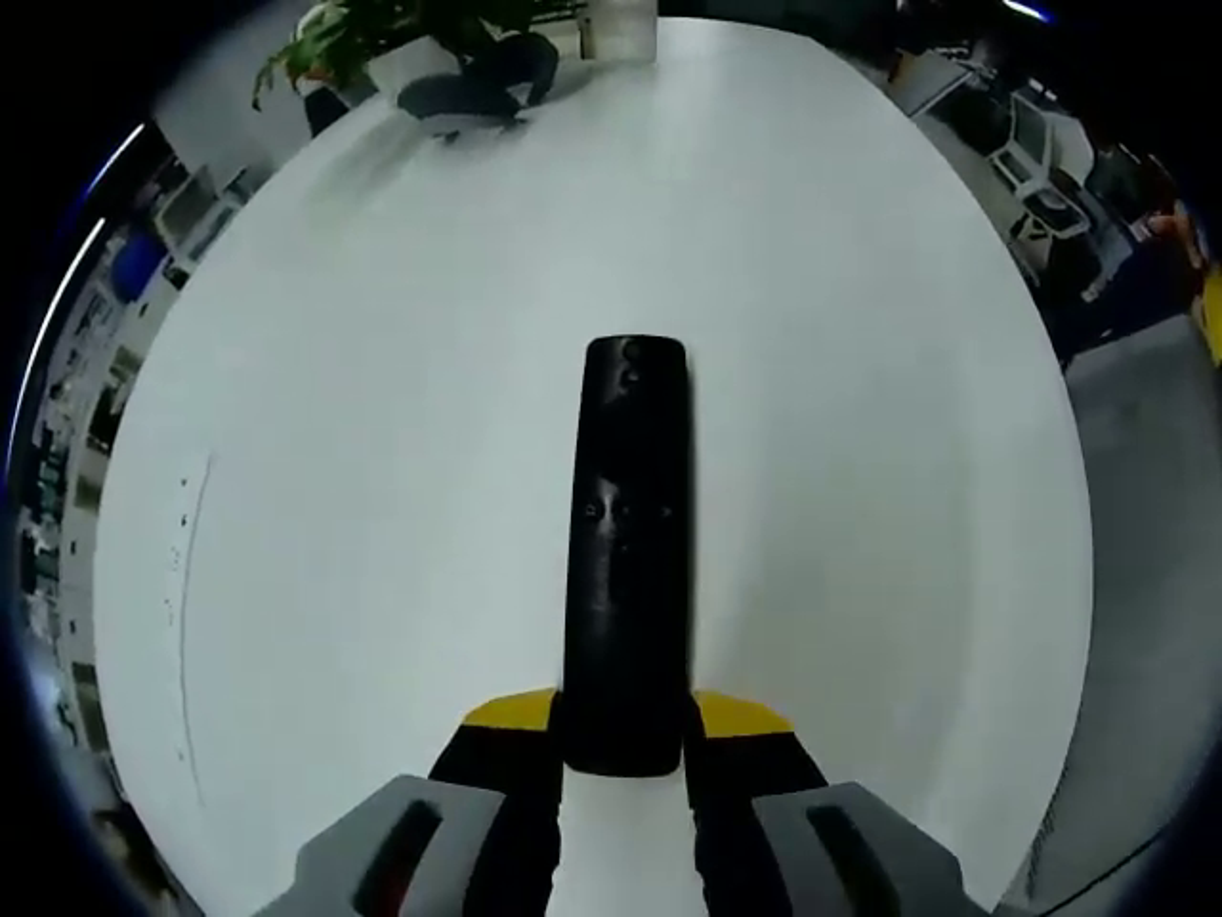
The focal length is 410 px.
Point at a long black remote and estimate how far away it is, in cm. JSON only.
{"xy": [625, 692], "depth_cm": 10.6}
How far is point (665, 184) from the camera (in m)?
0.19
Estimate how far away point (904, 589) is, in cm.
12.8
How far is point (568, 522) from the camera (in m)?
0.14
